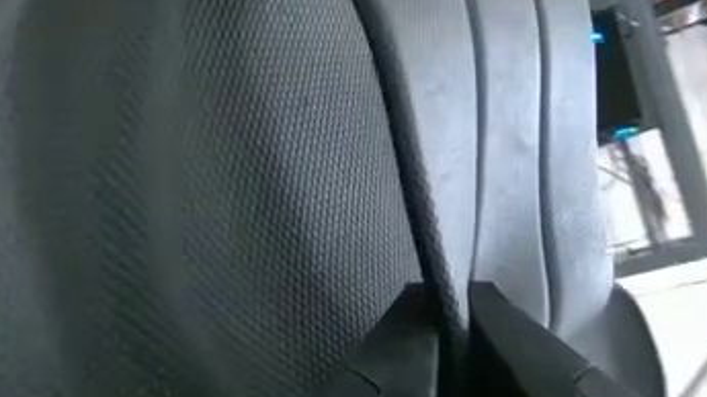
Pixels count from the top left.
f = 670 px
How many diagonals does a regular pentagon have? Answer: Five diagonals
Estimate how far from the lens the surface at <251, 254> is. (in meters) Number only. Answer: 0.107
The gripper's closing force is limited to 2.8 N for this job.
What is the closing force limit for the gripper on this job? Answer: The closing force limit is 2.8 N.
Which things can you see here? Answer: A textured grey surface, smooth grey panels, dark gripper fingers, a black object with blue lights, and a grey frame with bright openings.
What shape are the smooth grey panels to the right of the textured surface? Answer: Long, gently curved strips
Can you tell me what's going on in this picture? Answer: A close-up, tilted view shows a dark grey textured surface beside smooth grey panels, with dark gripper fingers at the bottom and a bright background on the right.
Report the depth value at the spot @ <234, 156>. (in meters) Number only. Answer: 0.109
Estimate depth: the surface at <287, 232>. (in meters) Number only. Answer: 0.110
